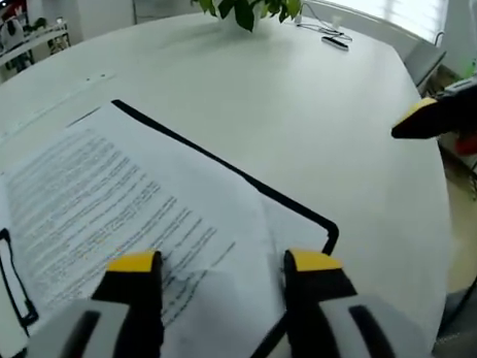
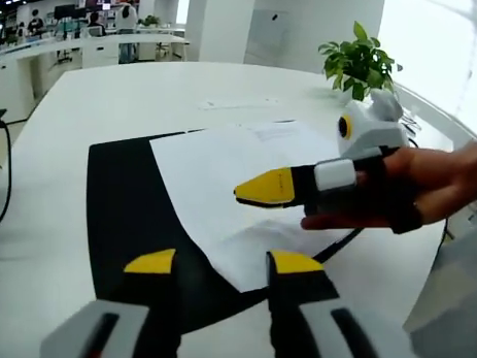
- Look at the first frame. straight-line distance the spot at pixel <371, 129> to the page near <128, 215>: 308mm
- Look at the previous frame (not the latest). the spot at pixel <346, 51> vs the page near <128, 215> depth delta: 428mm
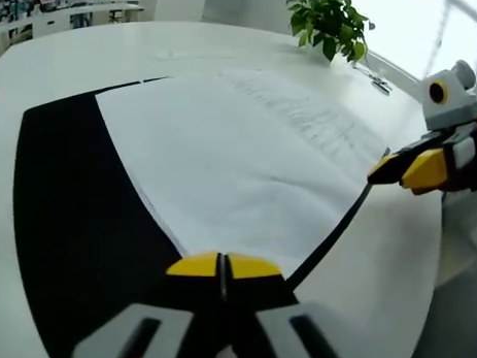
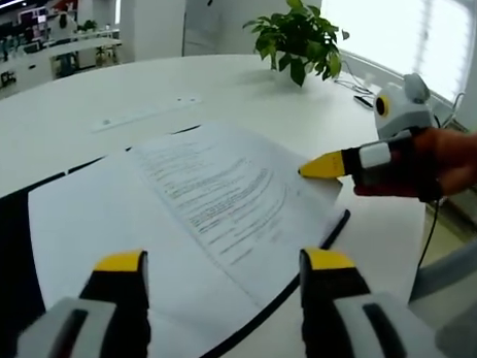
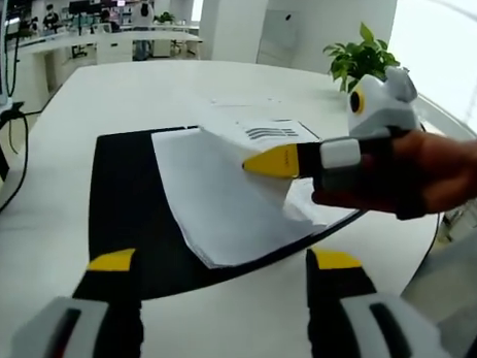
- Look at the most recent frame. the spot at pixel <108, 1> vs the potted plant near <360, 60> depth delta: 2052mm
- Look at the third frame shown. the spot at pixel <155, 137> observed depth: 197mm
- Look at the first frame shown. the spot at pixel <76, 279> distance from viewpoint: 104mm
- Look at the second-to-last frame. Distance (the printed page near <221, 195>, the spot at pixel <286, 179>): 106mm
